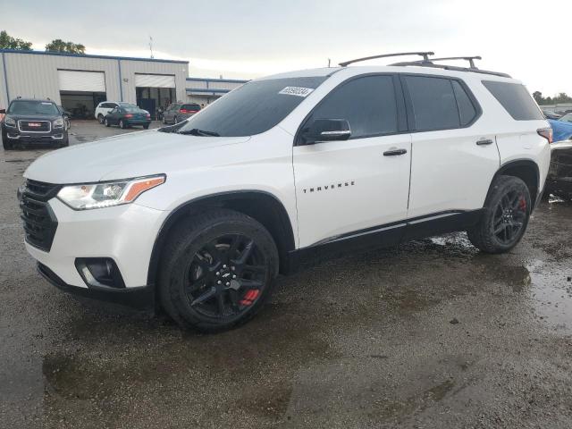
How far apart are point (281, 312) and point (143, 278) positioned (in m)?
1.15

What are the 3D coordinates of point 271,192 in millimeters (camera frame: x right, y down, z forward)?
(-97, -145, 2977)

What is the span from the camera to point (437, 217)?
4008 millimetres

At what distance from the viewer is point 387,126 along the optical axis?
11.8 ft

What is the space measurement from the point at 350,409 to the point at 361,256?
2509 millimetres

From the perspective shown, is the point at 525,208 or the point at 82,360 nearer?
the point at 82,360

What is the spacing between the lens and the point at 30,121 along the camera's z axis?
1380cm

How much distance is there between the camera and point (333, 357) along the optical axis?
2.78m

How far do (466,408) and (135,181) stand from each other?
2156 millimetres

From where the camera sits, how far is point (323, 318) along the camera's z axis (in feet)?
10.8

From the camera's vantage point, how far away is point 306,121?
10.5 ft

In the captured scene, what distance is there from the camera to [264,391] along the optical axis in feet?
7.99

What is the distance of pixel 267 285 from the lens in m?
3.15

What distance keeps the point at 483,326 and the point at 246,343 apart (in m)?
1.69

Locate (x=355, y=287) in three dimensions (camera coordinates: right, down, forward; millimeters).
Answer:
(596, 626, 3875)

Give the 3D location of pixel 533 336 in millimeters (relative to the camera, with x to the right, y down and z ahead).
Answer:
(1678, 828, 3059)

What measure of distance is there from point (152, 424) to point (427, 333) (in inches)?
73.2

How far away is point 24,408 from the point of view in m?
2.27

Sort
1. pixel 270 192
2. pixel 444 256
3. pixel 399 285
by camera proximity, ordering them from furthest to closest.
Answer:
pixel 444 256 > pixel 399 285 > pixel 270 192

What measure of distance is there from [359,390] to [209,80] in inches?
1794

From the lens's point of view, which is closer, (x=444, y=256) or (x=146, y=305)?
(x=146, y=305)

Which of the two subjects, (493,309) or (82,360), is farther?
(493,309)

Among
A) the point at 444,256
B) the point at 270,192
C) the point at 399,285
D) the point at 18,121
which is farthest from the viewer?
the point at 18,121
